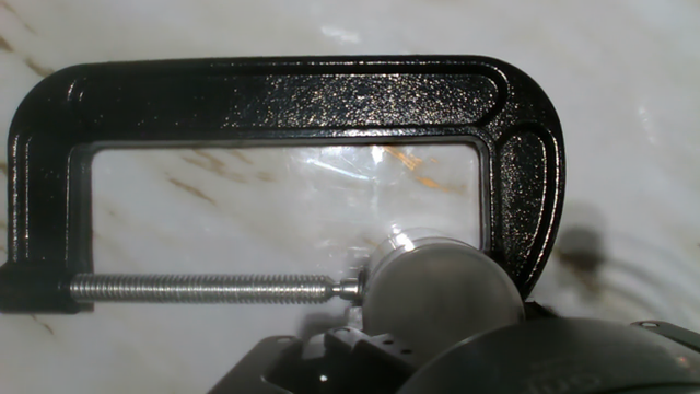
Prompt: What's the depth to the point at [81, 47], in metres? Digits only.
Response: 0.28

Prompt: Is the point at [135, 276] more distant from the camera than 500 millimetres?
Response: no

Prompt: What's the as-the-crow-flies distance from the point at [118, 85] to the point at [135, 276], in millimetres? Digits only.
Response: 103

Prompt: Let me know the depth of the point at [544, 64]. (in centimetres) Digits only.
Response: 27

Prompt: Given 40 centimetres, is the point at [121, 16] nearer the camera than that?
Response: yes

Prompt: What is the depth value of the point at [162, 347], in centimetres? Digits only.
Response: 28

